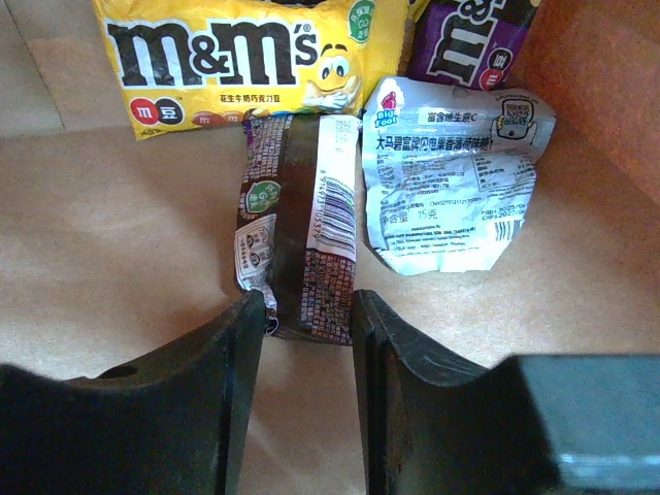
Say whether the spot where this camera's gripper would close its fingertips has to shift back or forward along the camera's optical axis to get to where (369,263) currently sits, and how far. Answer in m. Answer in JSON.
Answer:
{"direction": "forward", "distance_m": 0.028}

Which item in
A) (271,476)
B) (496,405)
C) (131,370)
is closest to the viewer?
(496,405)

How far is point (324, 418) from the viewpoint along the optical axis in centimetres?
14.1

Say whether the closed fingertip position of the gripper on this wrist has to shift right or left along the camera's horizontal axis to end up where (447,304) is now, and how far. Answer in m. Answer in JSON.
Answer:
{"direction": "right", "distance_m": 0.058}

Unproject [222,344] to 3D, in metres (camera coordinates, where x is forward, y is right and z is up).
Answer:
(0.092, -0.025, -0.021)

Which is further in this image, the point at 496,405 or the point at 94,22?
the point at 94,22

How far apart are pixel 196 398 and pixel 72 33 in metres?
0.159

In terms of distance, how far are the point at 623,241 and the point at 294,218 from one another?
0.166 m

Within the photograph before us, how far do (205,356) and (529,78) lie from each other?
0.242 metres

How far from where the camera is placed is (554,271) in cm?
18.7

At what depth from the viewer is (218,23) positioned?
0.513 feet

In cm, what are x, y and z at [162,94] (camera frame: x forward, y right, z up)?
(17.1, -7.2, 6.7)

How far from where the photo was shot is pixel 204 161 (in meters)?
0.187

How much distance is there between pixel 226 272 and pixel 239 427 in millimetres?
70

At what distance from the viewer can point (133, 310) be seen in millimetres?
152

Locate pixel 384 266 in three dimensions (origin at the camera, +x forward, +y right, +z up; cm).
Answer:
(17.8, 2.3, -0.7)

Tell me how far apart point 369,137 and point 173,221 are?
95 millimetres

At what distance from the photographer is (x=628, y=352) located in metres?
0.176

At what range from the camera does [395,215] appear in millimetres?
179

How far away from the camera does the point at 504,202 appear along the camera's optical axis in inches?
6.91

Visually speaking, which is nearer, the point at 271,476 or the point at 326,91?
the point at 271,476

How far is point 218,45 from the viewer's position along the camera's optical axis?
0.529 feet

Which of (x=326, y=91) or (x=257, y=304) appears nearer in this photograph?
(x=257, y=304)

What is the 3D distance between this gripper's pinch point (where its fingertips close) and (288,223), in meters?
0.029

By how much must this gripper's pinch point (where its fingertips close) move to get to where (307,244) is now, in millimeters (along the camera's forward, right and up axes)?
(2, 0, 19)

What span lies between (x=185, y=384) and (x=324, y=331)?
3.18 inches

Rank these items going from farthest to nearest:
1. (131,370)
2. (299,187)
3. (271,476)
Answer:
(299,187) → (271,476) → (131,370)
